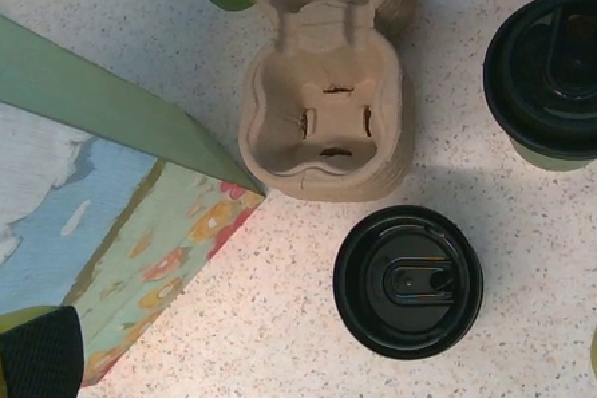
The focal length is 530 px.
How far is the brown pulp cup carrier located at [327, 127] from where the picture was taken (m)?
0.362 m
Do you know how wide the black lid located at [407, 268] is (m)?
0.089 m
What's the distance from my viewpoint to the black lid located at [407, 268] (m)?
0.328 m
